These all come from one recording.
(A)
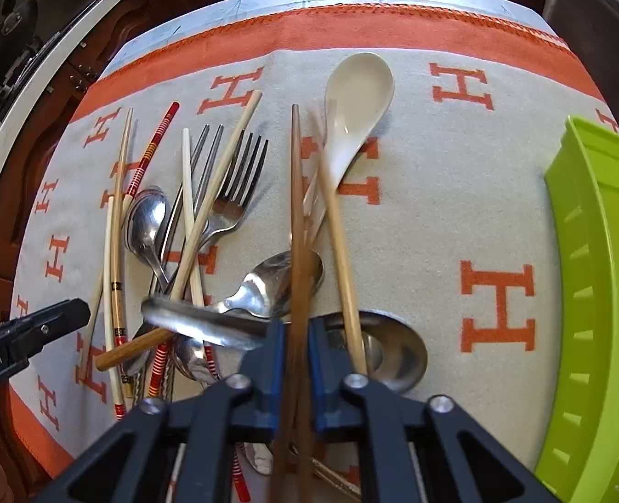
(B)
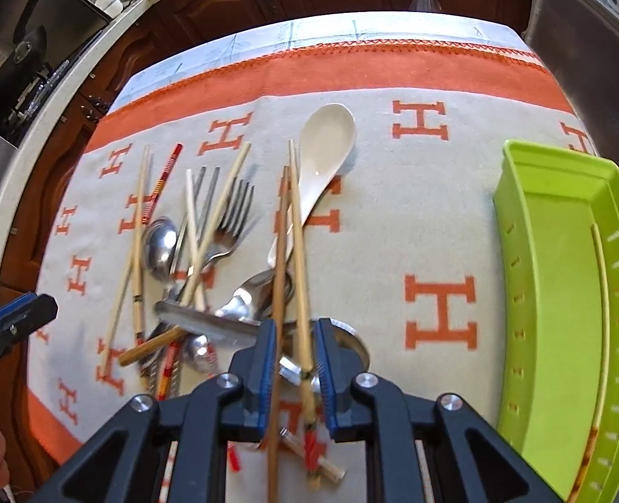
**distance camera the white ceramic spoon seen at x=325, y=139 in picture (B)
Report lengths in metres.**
Depth: 0.191 metres.

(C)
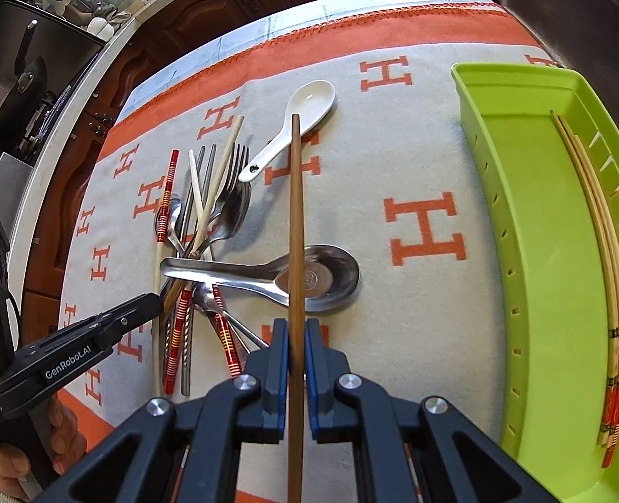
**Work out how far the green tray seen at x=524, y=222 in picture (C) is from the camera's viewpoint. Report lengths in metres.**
Somewhere near 0.137 metres.

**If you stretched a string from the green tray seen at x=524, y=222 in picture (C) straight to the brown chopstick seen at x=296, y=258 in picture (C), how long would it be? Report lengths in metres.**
About 0.141 metres, straight-line.

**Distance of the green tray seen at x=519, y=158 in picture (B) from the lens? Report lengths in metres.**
Somewhere near 0.132 metres.

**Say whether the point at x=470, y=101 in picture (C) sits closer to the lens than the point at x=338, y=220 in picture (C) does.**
Yes

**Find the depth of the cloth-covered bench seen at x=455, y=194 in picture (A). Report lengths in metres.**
Its depth is about 0.135 metres.

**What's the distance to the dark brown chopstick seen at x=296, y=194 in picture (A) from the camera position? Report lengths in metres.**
Roughly 0.147 metres from the viewpoint.

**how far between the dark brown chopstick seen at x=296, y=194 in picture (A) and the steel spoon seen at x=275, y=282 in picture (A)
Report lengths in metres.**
About 0.047 metres.

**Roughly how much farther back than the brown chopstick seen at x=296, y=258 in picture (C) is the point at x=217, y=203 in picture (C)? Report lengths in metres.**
The point at x=217, y=203 in picture (C) is 0.092 metres farther back.

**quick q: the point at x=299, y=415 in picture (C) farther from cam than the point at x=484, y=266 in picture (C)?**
No

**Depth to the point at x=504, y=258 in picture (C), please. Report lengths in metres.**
About 0.127 metres from the camera.

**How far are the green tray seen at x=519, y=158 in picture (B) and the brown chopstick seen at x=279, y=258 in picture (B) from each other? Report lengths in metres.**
My estimate is 0.168 metres.

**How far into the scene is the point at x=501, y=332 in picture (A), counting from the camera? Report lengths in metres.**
It's roughly 0.111 metres from the lens.

